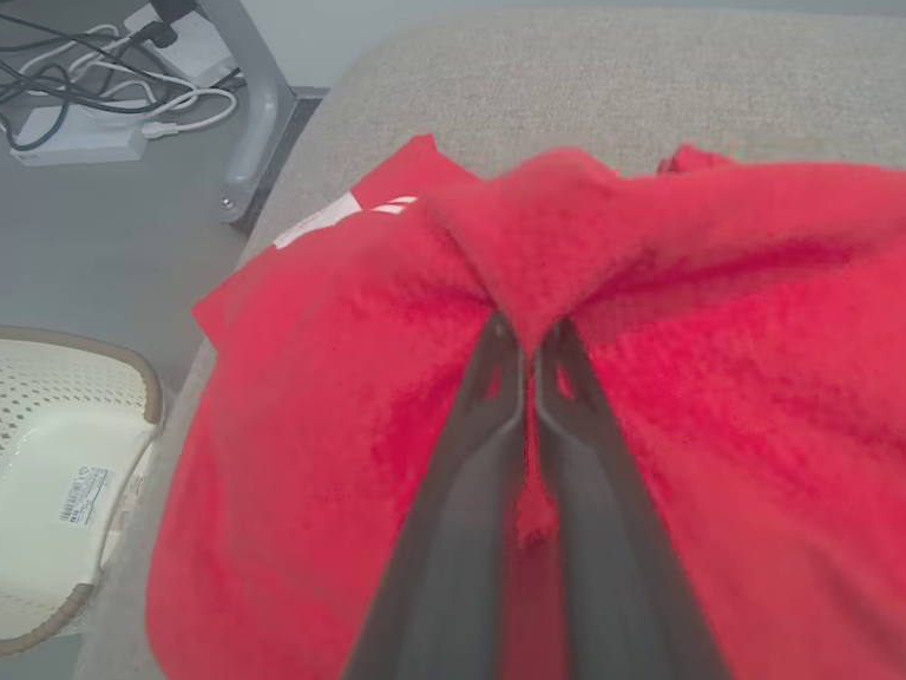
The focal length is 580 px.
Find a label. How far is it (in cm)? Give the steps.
Position in the image: (92, 482)
Opposite edges: (72, 523), (97, 466)
Size in the image = sqrt((97 - 72)^2 + (523 - 466)^2) = 62 px
Actual size: about 5.7 cm
Distance = focal length * actual size / size in the image = 580 * 5.7 / 62 = 53.3 cm
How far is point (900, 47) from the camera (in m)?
0.284
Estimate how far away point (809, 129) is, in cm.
25.3
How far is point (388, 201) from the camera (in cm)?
22.2
